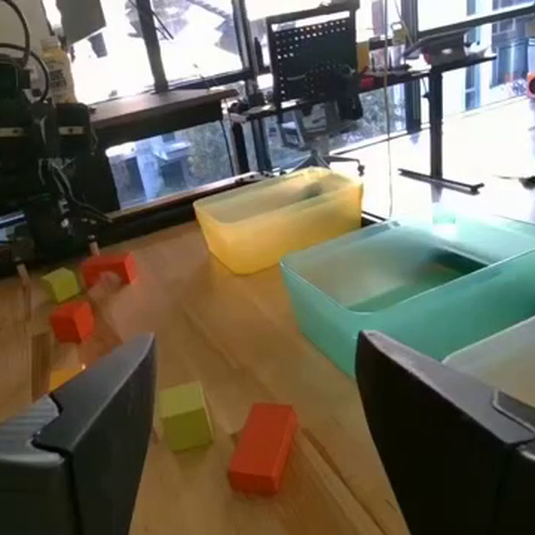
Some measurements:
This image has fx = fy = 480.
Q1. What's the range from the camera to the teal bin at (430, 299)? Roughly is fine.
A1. Around 13 inches.

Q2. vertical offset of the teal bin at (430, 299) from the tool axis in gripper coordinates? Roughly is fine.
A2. Move 3 inches down.

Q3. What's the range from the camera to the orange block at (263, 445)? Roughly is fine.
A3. Around 12 inches.

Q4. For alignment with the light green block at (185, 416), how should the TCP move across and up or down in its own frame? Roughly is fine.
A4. 1 inch left / 6 inches down.

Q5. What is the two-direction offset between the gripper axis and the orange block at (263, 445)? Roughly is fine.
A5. You'd move 1 inch right and 6 inches down.

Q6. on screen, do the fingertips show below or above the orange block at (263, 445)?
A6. In the 2D image, the fingertips are above the orange block at (263, 445).

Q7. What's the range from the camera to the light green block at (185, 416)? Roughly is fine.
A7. Around 12 inches.

